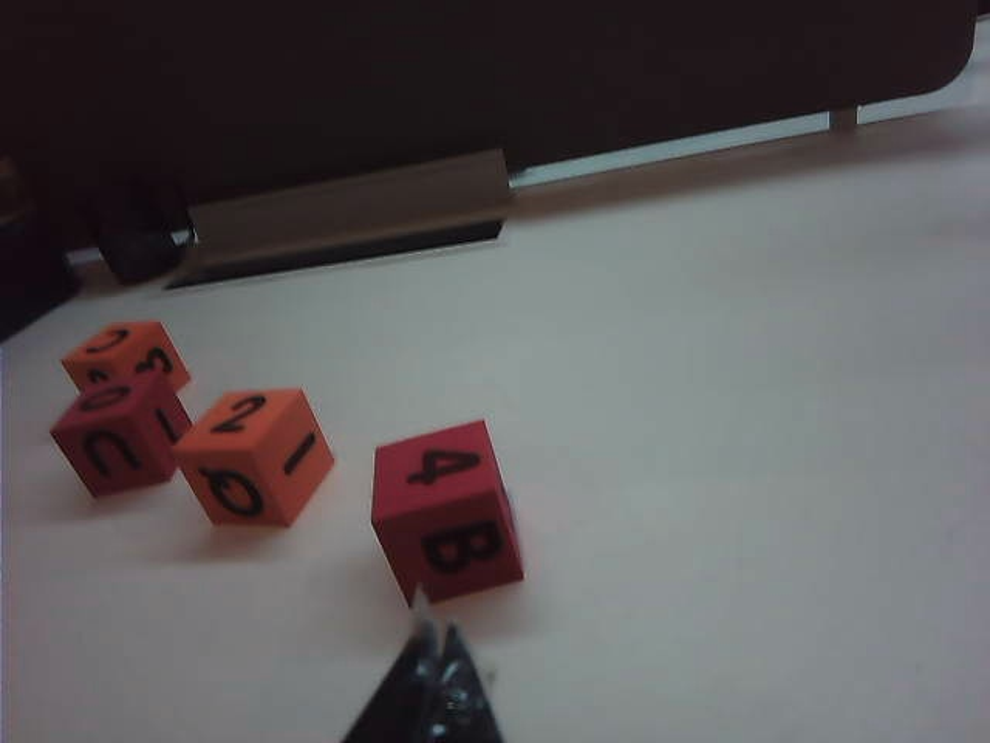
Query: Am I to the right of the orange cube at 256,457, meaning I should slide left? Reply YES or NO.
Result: YES
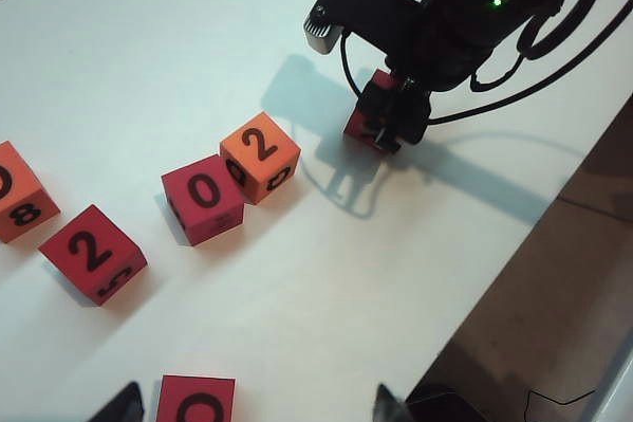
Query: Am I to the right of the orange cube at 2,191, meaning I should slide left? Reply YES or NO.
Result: YES
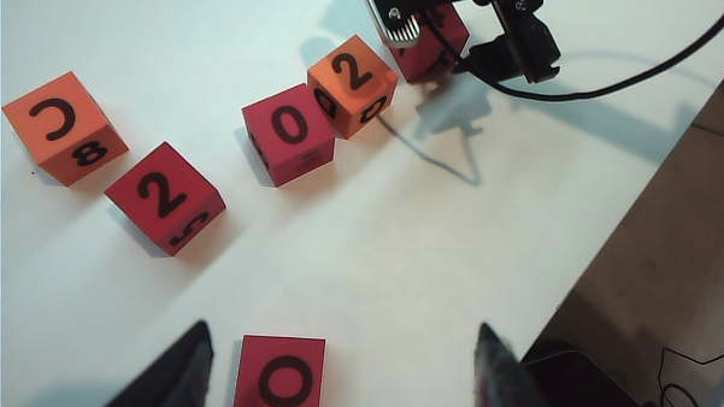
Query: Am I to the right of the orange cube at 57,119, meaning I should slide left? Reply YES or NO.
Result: YES
